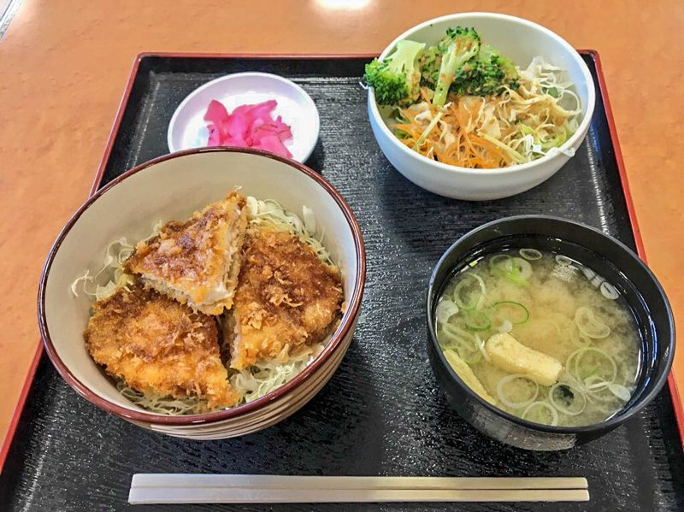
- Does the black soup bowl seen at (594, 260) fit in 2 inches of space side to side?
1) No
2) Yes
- 1)
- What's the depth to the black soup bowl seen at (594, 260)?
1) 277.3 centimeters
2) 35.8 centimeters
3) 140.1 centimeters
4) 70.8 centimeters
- 2)
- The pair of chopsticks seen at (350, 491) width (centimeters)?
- 1.0 centimeters
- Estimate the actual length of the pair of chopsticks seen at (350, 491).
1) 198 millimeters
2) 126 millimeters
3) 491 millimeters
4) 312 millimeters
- 1)
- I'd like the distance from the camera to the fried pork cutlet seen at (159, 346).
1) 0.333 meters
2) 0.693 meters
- 1)
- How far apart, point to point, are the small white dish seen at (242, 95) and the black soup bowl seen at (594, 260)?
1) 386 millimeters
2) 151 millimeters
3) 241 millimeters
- 3)
